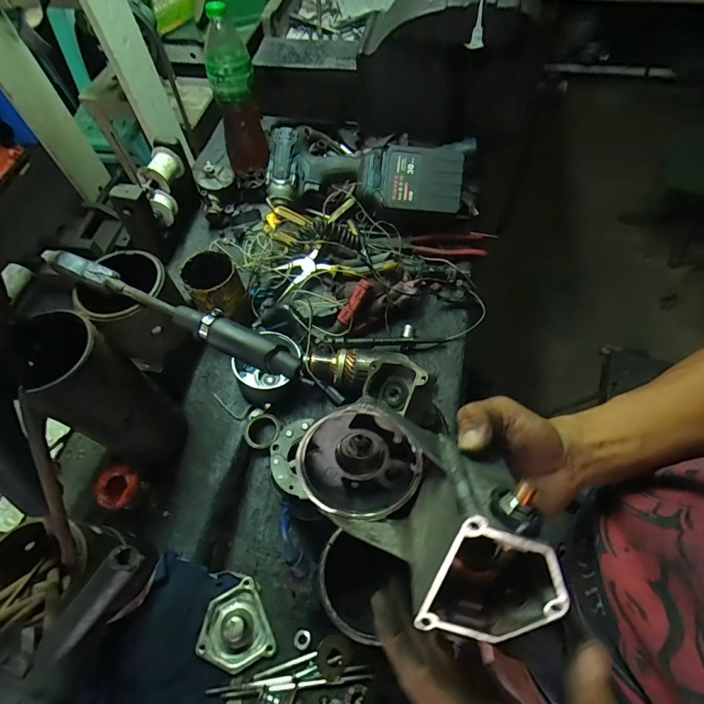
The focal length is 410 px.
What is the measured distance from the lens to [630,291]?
1.783 metres

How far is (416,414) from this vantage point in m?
0.471

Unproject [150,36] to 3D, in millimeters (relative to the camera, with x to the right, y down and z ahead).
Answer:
(-469, -735, 951)

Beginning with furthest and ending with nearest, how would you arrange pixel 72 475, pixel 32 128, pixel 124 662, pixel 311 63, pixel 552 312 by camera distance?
1. pixel 552 312
2. pixel 32 128
3. pixel 311 63
4. pixel 72 475
5. pixel 124 662

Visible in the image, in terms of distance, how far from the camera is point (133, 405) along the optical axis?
0.451 meters

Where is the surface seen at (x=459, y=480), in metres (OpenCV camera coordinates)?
(0.062, 0.074, 0.237)

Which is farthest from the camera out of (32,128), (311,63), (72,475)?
(32,128)

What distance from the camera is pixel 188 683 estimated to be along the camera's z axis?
42.3 centimetres

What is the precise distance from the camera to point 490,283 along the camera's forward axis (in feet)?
5.976

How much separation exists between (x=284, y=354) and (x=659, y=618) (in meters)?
0.316

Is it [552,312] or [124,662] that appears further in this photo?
[552,312]

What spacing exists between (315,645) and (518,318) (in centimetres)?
166.0

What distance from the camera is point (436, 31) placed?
2.054ft

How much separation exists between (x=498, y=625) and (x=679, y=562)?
124 mm

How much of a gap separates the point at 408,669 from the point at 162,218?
69.3cm

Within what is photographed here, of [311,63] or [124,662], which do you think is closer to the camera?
[124,662]

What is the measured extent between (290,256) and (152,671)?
0.530 m

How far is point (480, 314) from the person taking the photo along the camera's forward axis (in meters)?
0.639

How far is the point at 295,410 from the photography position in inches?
23.11

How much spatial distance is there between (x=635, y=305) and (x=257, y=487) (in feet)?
6.140

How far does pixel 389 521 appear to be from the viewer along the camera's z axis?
0.299 m

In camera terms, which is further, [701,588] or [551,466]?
[551,466]

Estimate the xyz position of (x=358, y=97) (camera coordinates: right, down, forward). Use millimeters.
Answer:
(13, -482, 772)
